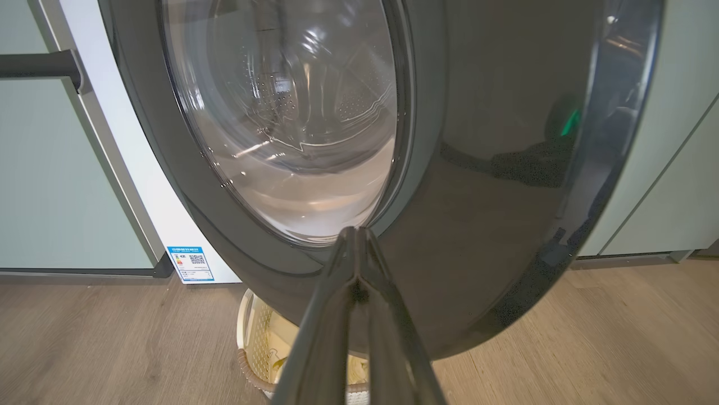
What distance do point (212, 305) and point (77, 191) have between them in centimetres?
32.9

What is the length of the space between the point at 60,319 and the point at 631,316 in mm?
1313

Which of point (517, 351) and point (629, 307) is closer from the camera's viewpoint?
point (517, 351)

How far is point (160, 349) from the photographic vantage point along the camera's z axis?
0.514 meters

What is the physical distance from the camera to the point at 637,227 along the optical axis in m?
0.647

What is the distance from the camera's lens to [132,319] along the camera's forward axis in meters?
0.557

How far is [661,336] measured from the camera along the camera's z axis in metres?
0.602

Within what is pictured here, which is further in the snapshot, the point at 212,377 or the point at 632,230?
the point at 632,230

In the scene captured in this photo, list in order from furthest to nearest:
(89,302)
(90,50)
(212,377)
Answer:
(89,302) > (212,377) > (90,50)

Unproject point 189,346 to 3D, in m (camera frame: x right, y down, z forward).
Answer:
(-0.330, 0.291, 0.521)

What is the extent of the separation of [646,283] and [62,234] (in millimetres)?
1408

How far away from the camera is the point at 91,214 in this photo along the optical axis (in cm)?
46.6

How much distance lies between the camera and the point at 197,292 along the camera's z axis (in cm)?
61.9

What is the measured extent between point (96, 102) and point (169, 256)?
31.0 cm

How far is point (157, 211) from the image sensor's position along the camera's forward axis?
0.478 metres

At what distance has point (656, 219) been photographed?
0.638m

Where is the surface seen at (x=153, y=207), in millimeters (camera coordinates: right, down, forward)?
(-360, 20, 472)

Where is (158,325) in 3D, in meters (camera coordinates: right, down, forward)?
(-0.416, 0.267, 0.552)

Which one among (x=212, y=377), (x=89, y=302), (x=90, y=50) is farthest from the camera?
(x=89, y=302)

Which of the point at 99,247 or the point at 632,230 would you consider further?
the point at 632,230

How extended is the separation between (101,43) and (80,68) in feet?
0.190

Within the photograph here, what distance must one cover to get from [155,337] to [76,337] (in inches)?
6.42

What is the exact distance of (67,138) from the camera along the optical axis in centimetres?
38.3
